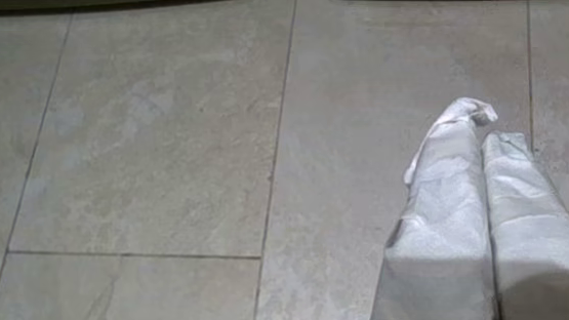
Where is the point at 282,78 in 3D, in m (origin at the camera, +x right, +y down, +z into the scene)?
(-0.003, -0.122, 1.019)

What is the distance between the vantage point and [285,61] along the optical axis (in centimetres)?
103.0

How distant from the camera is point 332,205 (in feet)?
3.004

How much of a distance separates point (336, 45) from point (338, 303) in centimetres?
39.2

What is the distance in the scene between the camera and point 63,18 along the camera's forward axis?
1.160 meters

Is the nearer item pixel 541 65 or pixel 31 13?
pixel 541 65

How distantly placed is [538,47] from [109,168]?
650 mm

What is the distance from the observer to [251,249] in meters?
0.921

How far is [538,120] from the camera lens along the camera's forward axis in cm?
88.9

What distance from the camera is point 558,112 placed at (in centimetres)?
88.8

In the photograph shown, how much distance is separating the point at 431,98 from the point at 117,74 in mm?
485

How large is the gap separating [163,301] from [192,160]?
20.3 centimetres

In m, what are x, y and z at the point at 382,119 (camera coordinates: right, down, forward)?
(0.139, -0.059, 0.951)

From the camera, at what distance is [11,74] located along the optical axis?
3.735 ft

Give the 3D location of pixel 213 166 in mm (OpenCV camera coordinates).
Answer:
(-99, 9, 987)

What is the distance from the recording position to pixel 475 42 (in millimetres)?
964

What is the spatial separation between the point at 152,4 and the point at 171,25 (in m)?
0.053

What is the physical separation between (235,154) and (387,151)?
21.8 cm

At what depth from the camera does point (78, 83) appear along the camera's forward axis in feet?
3.616
